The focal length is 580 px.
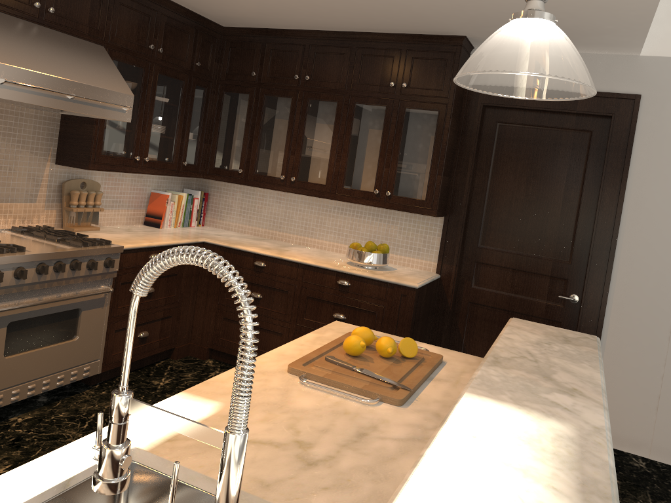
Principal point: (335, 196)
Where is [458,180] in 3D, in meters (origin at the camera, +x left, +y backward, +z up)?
(-0.90, -4.25, 0.12)

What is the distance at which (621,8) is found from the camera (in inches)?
117

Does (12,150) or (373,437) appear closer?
(373,437)

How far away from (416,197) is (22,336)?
101 inches

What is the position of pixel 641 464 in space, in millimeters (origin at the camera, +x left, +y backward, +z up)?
(-1933, -3650, -1686)

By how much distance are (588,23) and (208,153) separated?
9.72 feet

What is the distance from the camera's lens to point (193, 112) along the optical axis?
4568 millimetres

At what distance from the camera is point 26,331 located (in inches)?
121

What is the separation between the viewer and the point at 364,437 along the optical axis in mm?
1446

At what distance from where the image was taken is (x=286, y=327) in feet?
13.5

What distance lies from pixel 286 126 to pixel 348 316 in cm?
154

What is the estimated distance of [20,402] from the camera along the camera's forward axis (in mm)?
3290

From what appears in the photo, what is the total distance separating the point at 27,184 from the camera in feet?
11.9

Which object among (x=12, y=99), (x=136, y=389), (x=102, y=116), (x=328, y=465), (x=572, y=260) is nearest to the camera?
(x=328, y=465)

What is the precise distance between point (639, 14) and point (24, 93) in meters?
3.17

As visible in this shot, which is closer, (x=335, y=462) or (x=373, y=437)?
(x=335, y=462)

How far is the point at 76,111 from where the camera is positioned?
3.17 metres

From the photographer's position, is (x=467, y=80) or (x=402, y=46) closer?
(x=467, y=80)

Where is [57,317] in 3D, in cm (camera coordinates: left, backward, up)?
(156, -326, -68)

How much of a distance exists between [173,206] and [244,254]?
0.83m

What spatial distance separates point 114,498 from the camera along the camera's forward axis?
124 cm

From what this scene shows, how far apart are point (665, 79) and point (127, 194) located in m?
3.87

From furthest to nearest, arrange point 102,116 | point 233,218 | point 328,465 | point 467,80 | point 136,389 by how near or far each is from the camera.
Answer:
point 233,218, point 136,389, point 102,116, point 467,80, point 328,465
